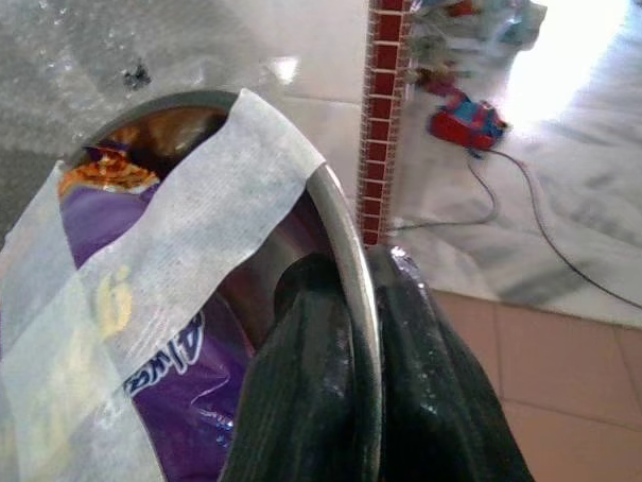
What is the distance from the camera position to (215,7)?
1.582 feet

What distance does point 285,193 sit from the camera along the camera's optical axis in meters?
0.090

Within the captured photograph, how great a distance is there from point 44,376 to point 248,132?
0.085 metres

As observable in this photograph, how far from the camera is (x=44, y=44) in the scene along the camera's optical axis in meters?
0.329

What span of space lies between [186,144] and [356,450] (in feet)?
0.341

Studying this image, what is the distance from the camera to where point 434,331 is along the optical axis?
6.6cm

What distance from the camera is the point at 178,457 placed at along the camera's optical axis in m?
0.097

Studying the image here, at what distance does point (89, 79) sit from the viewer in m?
0.358

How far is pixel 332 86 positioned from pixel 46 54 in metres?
0.603

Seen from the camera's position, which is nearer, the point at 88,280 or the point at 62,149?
the point at 88,280

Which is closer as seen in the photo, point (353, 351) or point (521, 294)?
point (353, 351)

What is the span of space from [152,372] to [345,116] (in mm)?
847

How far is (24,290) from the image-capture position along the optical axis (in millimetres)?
131

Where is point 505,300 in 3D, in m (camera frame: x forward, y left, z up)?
(1.103, -0.470, -0.153)

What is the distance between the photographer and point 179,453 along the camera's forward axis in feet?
0.318

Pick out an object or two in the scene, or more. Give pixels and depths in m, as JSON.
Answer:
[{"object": "purple packet", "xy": [175, 356], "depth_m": 0.103}, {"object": "red-and-white brick-patterned strip", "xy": [384, 97], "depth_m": 0.843}, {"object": "metal bowl", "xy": [346, 228], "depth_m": 0.079}]

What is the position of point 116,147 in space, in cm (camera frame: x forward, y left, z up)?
(14.3, 6.8, 3.1)

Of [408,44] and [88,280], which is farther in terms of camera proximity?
[408,44]
